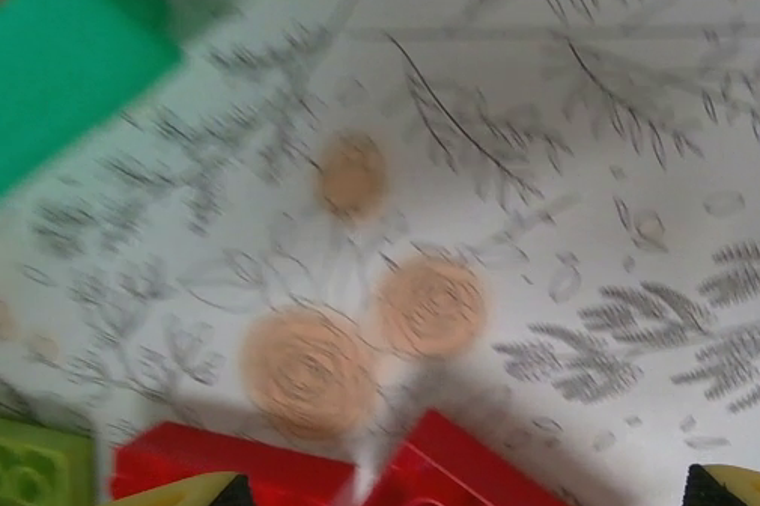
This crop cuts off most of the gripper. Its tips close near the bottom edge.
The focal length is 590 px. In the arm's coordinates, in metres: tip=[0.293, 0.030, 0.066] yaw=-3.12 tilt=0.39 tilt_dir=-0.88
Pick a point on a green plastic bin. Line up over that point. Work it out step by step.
Green plastic bin: pixel (51, 47)
Spot straight below the gripper: (521, 383)
Error right in the image ≈ -0.086 m
Error up in the image ≈ 0.078 m
Image right, in the arm's axes = (cos(yaw), sin(yaw)) = (cos(-3.12), sin(-3.12)) = (-1.000, -0.022)
Image up, in the arm's axes = (-sin(yaw), cos(yaw)) = (0.022, -1.000)
Move = error right * image right + error up * image up = -0.086 * (-1.000, -0.022) + 0.078 * (0.022, -1.000) = (0.088, -0.076) m
Target = tip + move = (0.293, 0.030) + (0.088, -0.076) = (0.381, -0.046) m
Distance to move = sqrt(0.088^2 + (-0.076)^2) = 0.116 m
Lined up before the move (within 0.02 m)? 0.116 >= 0.02, so no
